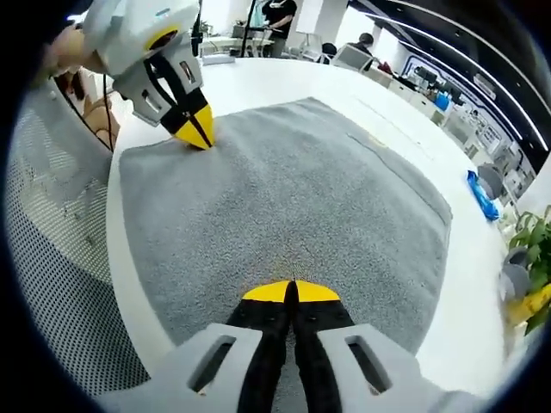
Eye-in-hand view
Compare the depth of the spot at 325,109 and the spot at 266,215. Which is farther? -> The spot at 325,109.
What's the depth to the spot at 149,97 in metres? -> 0.108 m.
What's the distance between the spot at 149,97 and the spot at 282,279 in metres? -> 0.190 m.
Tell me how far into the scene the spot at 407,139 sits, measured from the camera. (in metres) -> 0.337 m.
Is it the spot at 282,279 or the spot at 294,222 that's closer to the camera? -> The spot at 282,279.
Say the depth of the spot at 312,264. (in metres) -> 0.130 m.
